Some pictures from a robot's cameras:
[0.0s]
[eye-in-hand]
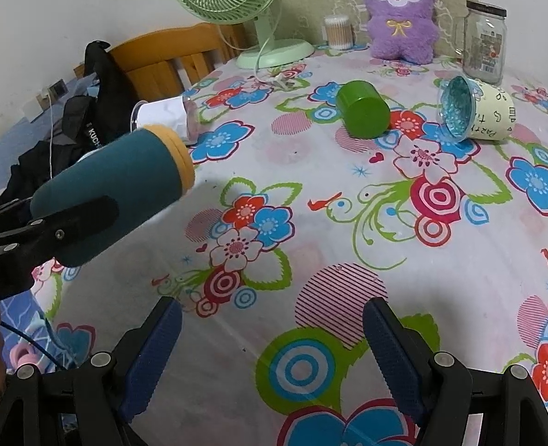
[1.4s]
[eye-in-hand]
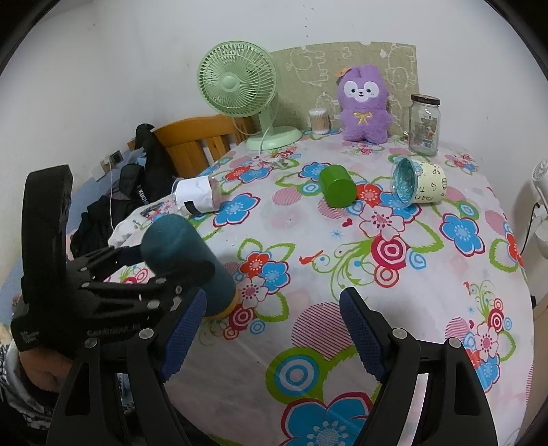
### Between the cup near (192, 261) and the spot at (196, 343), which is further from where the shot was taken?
The spot at (196, 343)

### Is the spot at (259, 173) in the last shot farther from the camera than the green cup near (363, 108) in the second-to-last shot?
Yes

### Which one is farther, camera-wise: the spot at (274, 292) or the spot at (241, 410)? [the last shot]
The spot at (274, 292)

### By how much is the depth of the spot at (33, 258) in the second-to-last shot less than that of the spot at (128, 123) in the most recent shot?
872 millimetres

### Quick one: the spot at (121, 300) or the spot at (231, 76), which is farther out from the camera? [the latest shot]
The spot at (231, 76)

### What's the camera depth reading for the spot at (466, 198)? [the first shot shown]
203 millimetres

